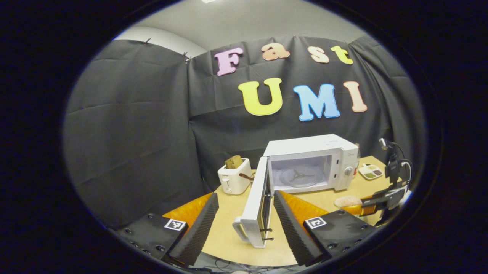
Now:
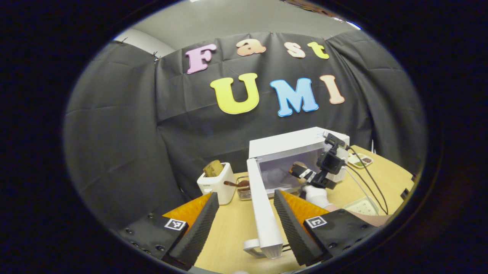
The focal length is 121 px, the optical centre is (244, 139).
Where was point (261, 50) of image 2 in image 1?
[285, 55]
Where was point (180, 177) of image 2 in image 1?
[204, 167]
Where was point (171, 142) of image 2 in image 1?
[200, 136]
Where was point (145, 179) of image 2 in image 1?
[172, 166]
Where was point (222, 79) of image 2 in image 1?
[249, 83]
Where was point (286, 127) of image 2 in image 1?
[307, 132]
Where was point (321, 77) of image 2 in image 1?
[344, 84]
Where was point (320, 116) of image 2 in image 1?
[341, 123]
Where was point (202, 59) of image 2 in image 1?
[230, 62]
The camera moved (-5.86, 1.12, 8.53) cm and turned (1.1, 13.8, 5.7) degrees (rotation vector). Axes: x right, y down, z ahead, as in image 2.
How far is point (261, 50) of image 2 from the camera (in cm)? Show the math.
In image 1: (285, 55)
Lens distortion: too large to triangulate
Depth by eye ≈ 79.6 cm
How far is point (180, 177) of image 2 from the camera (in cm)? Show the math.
In image 1: (204, 167)
Lens distortion: too large to triangulate
Depth by eye ≈ 84.0 cm
